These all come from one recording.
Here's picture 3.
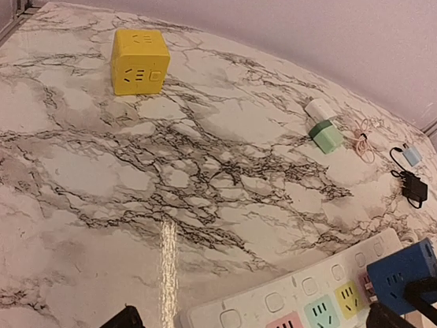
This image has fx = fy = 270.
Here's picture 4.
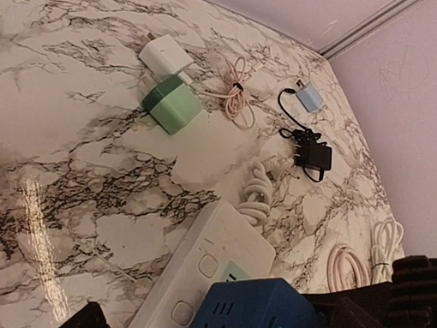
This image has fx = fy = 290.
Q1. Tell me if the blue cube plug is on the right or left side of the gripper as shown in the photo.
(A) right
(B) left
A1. (A) right

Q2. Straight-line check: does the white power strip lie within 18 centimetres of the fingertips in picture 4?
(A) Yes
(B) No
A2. (A) Yes

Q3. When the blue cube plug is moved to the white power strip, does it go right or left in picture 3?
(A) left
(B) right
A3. (A) left

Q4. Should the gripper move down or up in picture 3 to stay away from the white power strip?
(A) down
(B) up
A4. (B) up

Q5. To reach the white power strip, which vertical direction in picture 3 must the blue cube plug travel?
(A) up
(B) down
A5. (B) down

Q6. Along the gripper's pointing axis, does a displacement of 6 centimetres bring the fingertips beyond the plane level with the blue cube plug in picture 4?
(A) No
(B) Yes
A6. (B) Yes

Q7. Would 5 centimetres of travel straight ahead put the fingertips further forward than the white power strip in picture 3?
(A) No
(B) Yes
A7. (A) No

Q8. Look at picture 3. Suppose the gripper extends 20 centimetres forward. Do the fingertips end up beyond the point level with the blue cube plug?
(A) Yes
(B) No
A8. (A) Yes

